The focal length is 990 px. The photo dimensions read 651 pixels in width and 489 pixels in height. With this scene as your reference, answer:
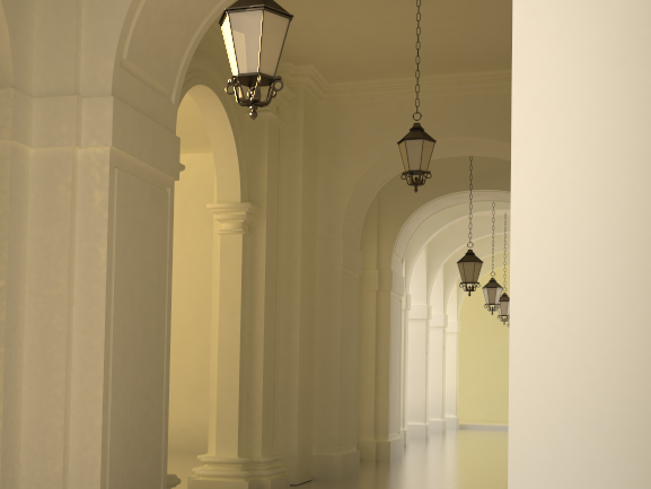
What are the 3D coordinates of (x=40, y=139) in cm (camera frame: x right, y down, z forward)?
(-243, -89, 839)

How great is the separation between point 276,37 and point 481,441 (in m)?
24.0

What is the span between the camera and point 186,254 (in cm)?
2209

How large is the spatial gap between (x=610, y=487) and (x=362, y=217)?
49.7 feet

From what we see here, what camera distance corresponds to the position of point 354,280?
17.5 metres

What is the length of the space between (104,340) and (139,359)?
2.34 feet

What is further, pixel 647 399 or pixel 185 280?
pixel 185 280

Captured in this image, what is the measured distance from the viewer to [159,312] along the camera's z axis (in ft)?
30.4

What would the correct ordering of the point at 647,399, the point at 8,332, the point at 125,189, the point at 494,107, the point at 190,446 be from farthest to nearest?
the point at 190,446
the point at 494,107
the point at 125,189
the point at 8,332
the point at 647,399

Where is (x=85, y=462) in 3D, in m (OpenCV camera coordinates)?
(-2.01, 1.82, 8.03)

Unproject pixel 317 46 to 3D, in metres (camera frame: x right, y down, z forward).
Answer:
(-0.13, -2.91, 15.03)

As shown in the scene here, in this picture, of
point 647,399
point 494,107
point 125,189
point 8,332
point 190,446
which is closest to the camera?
point 647,399

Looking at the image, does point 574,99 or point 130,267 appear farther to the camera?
point 130,267

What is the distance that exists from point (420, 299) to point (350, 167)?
1360 cm

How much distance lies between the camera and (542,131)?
2.98 metres

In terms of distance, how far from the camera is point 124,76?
866cm

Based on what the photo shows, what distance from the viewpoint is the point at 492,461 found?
21.2 meters

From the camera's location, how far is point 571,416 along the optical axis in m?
2.84

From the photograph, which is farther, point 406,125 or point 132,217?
point 406,125

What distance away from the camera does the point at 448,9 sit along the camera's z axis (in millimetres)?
13583

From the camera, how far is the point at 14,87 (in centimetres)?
823

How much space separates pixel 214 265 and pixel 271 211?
1207 millimetres

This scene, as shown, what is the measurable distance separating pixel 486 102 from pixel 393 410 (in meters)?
7.52
